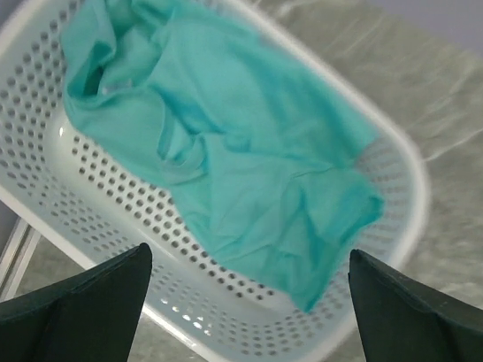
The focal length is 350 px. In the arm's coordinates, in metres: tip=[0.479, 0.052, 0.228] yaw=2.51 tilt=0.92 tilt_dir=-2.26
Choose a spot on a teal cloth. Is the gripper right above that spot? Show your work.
Teal cloth: at (195, 103)
Spot straight below the gripper: (242, 240)
Gap right in the picture ≈ -0.042 m
Gap up in the picture ≈ 0.118 m
Picture right, in the arm's axes = (cos(yaw), sin(yaw)) = (cos(2.51), sin(2.51)) = (-0.807, 0.590)
Picture up, in the arm's axes = (-sin(yaw), cos(yaw)) = (-0.590, -0.807)
Move = gap right * picture right + gap up * picture up = -0.042 * (-0.807, 0.590) + 0.118 * (-0.590, -0.807) = (-0.036, -0.120) m
Goal = tip + move = (0.479, 0.052) + (-0.036, -0.120) = (0.443, -0.068) m
Distance to move = sqrt((-0.036)^2 + (-0.120)^2) = 0.125 m
Lined up (within 0.02 m)? 0.125 >= 0.02, so no
